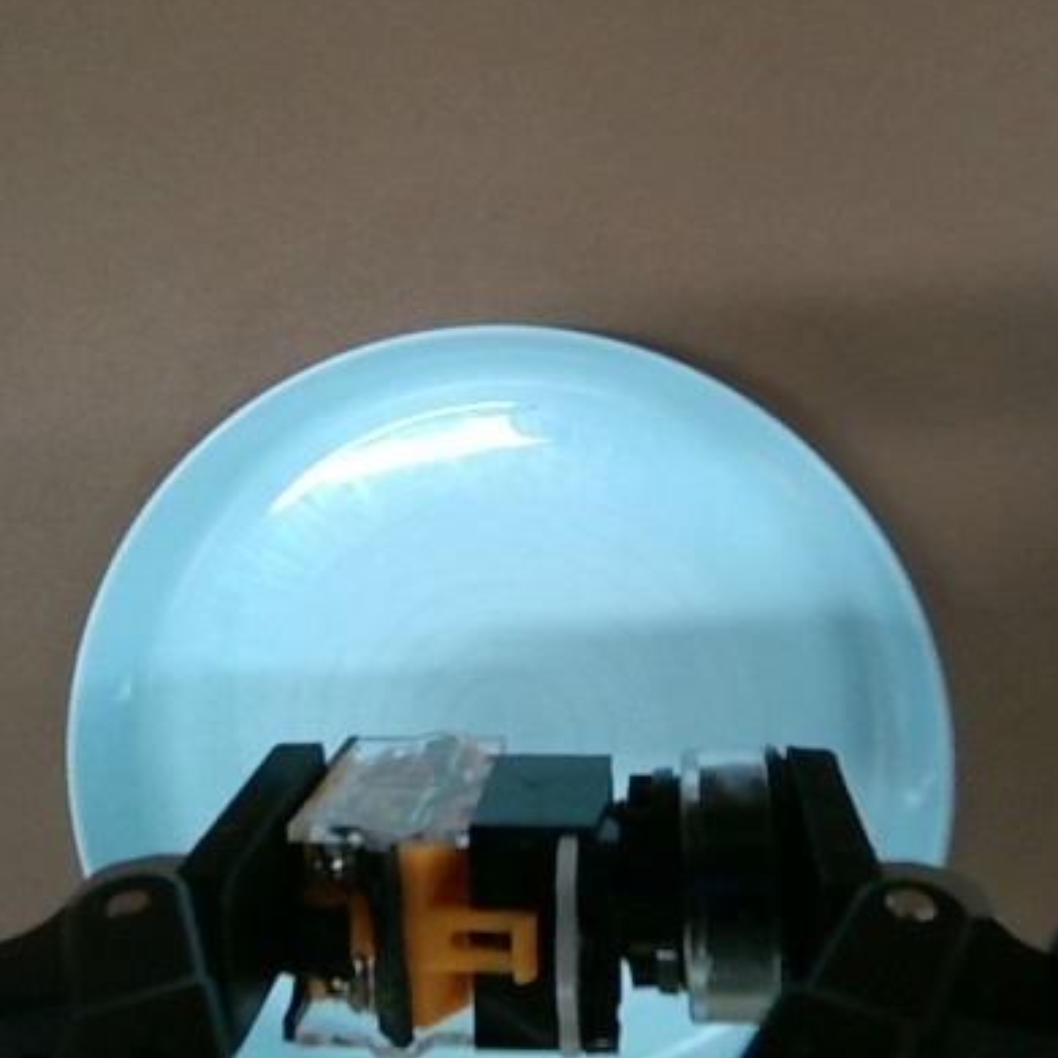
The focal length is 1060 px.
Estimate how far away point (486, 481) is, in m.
0.227
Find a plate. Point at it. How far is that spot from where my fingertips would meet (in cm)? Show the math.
Where the fingertips would meet: pixel (550, 826), depth ~ 16.4 cm
Plate: pixel (538, 538), depth ~ 22.7 cm
Ahead = object depth - fingertip depth = 22.7 - 16.4 = 6.3 cm
Right of the fingertips ~ -0.6 cm
Down from the fingertips ~ -3.9 cm
Straight-line distance = sqrt(ahead**2 + right**2 + down**2) = sqrt(6.3**2 + (-0.6)**2 + (-3.9)**2) = 7.4 cm
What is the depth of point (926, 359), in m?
0.229
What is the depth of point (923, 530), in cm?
23.0
